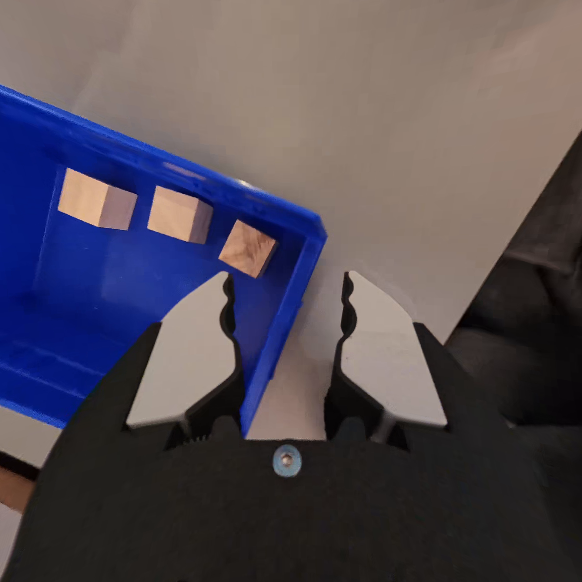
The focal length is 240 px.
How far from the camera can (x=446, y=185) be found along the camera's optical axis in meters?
0.237

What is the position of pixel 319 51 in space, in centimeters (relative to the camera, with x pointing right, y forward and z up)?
(2.6, 22.6, 22.2)

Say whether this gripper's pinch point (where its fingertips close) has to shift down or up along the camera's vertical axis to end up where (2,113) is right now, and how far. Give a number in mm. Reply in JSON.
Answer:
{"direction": "up", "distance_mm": 133}

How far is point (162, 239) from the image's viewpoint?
259 mm

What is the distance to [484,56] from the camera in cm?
21.9

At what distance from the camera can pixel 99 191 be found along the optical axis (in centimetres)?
21.4

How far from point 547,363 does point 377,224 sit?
0.808 feet

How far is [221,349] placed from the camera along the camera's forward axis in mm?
79

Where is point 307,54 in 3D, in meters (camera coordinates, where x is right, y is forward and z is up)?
(0.015, 0.227, 0.219)

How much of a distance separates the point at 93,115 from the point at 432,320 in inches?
15.94

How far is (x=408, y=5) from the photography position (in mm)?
216

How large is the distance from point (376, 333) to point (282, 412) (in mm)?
241

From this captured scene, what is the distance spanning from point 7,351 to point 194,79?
30.4 cm

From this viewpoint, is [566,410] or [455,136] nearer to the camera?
[455,136]

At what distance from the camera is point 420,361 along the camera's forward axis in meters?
0.075

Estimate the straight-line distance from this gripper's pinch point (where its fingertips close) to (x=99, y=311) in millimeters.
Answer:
254

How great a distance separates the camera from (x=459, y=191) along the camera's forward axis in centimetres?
23.7

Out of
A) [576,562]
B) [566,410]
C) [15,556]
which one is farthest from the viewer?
[566,410]

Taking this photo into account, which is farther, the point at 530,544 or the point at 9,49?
the point at 9,49

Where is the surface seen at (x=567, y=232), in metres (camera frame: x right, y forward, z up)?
(0.332, 0.293, 0.070)

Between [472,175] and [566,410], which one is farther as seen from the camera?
[566,410]

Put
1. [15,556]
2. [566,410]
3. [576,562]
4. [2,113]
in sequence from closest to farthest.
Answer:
[15,556] → [2,113] → [576,562] → [566,410]

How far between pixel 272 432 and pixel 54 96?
1.391 ft

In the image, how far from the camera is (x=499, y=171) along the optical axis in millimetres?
233

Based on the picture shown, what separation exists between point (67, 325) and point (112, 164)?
18.2 cm

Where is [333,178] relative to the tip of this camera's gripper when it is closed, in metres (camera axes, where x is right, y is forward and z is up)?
(0.044, 0.099, 0.101)

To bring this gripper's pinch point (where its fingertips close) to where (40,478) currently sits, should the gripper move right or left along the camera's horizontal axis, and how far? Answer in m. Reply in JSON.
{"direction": "left", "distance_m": 0.050}
